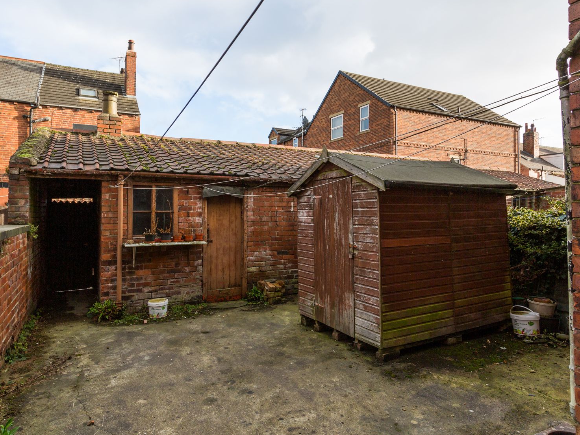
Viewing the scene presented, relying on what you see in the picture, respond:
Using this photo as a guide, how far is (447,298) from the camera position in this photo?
5.11 meters

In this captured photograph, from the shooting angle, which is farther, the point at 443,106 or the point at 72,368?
the point at 443,106

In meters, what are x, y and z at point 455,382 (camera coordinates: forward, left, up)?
(4.08, -1.88, -1.88)

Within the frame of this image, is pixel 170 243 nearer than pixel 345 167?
No

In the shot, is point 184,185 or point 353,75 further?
point 353,75

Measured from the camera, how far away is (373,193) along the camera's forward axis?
4.68 meters

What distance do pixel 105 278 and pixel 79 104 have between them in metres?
11.9

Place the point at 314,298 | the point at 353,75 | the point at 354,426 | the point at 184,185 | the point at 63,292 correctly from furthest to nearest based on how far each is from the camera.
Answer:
1. the point at 353,75
2. the point at 63,292
3. the point at 184,185
4. the point at 314,298
5. the point at 354,426

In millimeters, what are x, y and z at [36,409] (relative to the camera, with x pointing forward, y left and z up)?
(3350, 2522, -1905)

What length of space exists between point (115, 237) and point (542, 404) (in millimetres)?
6865

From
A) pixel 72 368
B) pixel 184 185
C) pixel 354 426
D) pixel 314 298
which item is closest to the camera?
pixel 354 426

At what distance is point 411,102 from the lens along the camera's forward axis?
18371mm

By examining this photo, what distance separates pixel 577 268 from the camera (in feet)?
5.95

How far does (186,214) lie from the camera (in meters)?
7.30

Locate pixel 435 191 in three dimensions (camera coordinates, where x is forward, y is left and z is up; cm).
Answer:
(512, -209, 37)

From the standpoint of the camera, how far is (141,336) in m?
5.51

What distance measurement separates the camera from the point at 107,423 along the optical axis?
3174mm

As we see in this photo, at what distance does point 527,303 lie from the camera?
20.2ft

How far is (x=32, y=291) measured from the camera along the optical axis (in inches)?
248

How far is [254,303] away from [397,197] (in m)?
4.15

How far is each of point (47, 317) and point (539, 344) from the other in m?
8.33

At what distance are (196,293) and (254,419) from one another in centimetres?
445

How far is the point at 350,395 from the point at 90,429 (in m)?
2.54
